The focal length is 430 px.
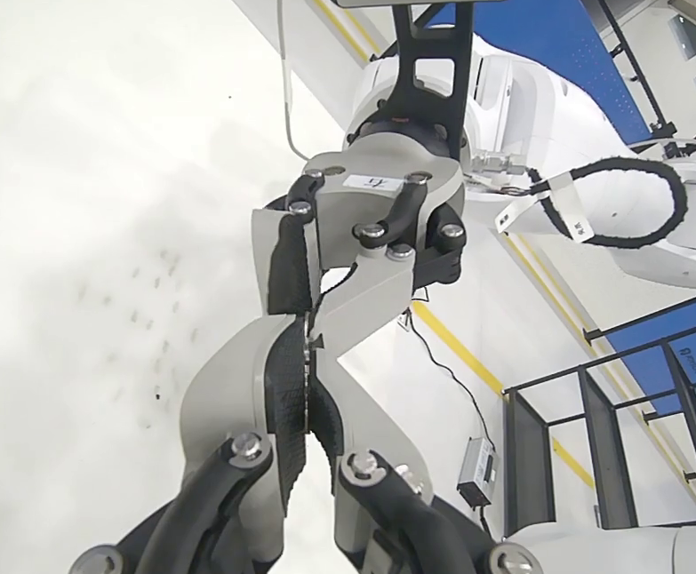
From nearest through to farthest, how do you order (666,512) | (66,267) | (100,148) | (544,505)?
(66,267) < (100,148) < (544,505) < (666,512)

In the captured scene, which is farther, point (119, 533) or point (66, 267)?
point (66, 267)

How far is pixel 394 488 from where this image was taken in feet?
0.269

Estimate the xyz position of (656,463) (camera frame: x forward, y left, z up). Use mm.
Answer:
(3780, -2847, -1598)

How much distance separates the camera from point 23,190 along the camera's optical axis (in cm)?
22.8

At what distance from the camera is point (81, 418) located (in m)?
0.196

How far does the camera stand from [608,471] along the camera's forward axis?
1566 millimetres

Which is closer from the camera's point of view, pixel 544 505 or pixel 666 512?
pixel 544 505

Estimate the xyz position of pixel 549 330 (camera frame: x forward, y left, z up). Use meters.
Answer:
(3.460, -1.603, -0.351)

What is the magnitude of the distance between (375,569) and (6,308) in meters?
0.214

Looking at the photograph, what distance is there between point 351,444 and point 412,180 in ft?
0.405

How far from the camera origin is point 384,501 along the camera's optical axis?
79 mm

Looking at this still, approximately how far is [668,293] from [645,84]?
1917mm

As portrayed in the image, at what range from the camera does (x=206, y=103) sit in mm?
389

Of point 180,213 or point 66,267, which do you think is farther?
point 180,213

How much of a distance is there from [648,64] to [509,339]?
3.917 m

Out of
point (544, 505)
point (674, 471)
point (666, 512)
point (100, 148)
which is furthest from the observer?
point (674, 471)

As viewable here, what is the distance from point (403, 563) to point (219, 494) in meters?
0.037

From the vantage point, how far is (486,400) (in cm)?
216.4

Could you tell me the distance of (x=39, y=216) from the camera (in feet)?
0.749

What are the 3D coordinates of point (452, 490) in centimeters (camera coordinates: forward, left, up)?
(162.6, -42.7, -81.2)

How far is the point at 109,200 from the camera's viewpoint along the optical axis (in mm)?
268

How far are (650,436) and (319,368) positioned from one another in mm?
4971
